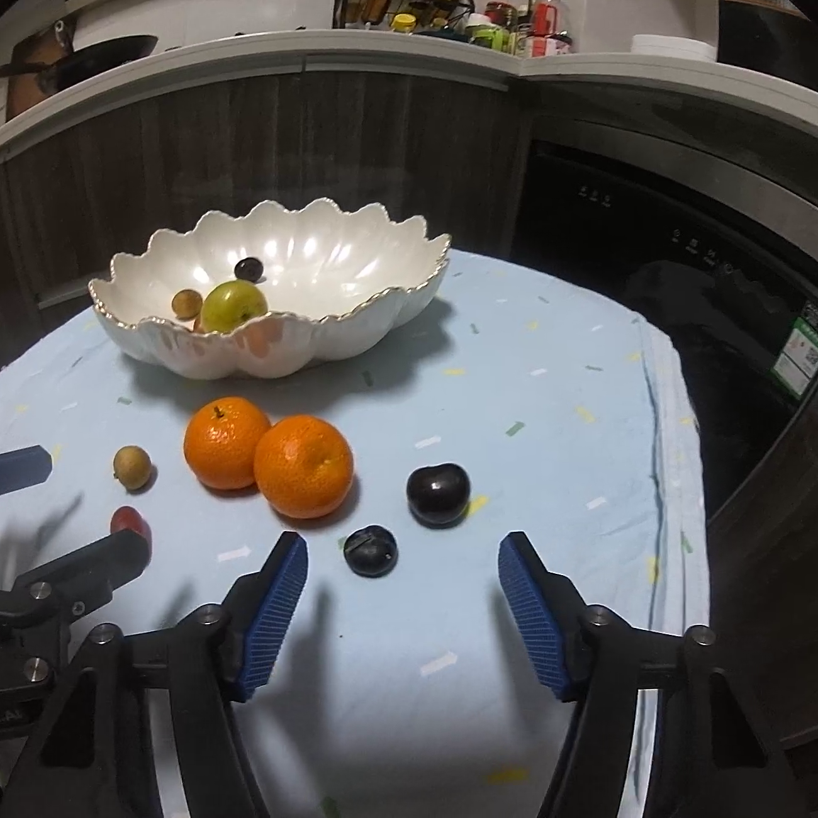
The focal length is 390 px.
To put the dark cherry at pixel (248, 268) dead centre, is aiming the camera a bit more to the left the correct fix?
yes
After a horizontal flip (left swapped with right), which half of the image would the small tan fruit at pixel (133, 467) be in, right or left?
right
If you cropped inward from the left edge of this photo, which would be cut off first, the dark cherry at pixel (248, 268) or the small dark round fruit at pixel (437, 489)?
the dark cherry
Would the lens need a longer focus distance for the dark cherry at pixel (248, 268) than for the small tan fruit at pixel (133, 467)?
yes
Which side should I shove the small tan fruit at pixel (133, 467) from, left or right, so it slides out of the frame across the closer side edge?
right
